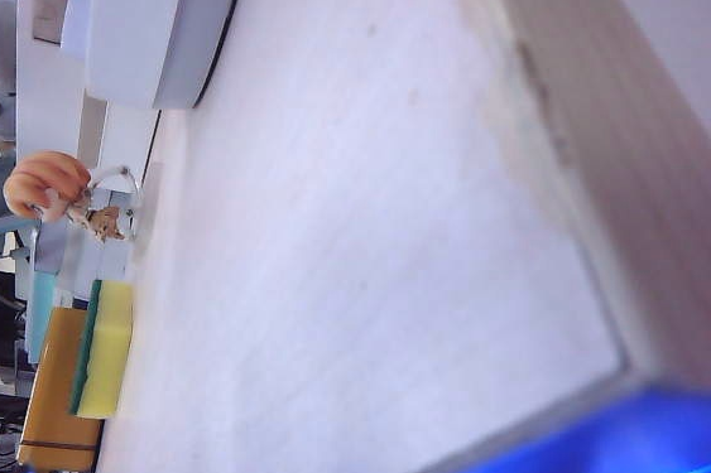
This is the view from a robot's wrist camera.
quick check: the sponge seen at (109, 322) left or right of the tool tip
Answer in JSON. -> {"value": "left"}
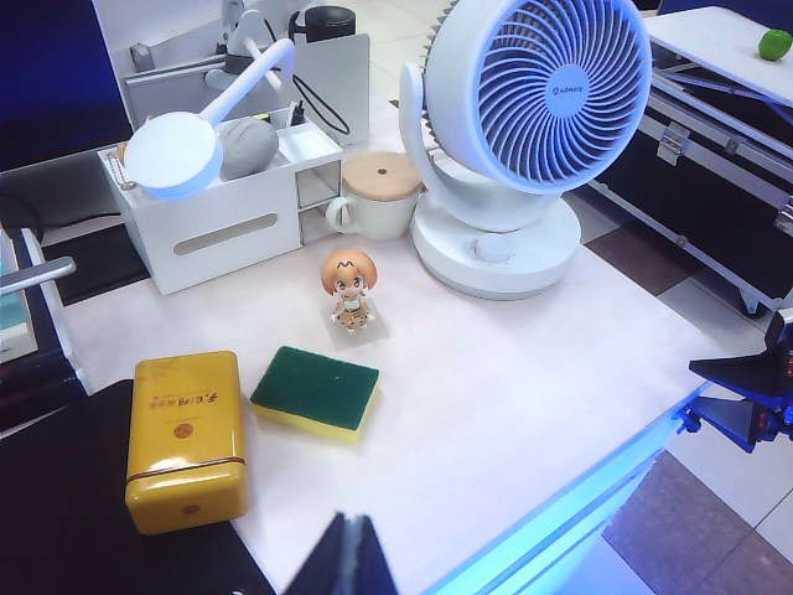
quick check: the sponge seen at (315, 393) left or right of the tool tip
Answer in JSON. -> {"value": "left"}
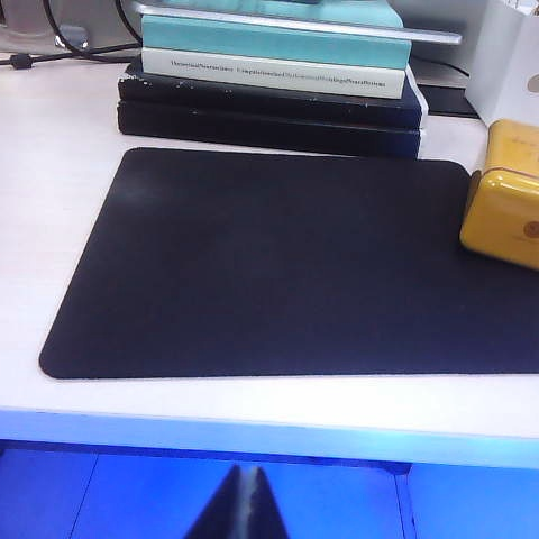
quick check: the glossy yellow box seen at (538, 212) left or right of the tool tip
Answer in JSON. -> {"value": "right"}
